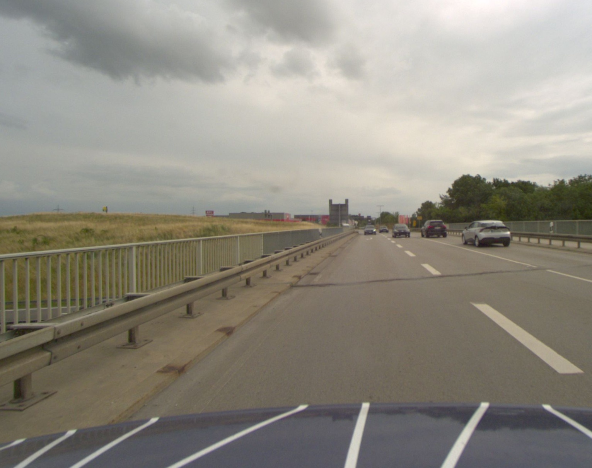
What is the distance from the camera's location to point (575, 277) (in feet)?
26.8

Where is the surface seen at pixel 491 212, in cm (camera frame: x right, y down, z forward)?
(3493, -369, 5703)

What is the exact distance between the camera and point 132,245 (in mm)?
65116

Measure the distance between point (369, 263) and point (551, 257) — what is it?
7297 millimetres

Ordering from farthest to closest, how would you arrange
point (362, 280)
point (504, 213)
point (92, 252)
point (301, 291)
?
point (92, 252)
point (504, 213)
point (362, 280)
point (301, 291)

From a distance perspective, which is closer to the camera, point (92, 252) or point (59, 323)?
point (59, 323)

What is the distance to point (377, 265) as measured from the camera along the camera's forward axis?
42.6 feet

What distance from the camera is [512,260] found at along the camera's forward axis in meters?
12.1

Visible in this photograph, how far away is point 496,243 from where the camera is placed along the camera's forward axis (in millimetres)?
16574

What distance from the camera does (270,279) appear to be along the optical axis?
10.5 m

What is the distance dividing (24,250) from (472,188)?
80804mm

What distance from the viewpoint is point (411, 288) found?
27.4 ft

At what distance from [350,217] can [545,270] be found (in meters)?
56.6

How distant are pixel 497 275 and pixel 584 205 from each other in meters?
73.2

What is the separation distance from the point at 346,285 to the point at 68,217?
3497 inches

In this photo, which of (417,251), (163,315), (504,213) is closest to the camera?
(163,315)

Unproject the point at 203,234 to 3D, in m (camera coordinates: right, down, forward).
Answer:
(-15.51, 0.10, 67.56)

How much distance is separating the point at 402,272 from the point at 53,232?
73483mm

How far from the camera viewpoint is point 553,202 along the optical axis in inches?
2264

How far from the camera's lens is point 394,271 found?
37.0 ft

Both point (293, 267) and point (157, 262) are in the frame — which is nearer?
point (157, 262)

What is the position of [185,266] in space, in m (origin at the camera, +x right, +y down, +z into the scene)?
(-2.12, 0.66, 7.78)

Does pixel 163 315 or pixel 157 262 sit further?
pixel 157 262
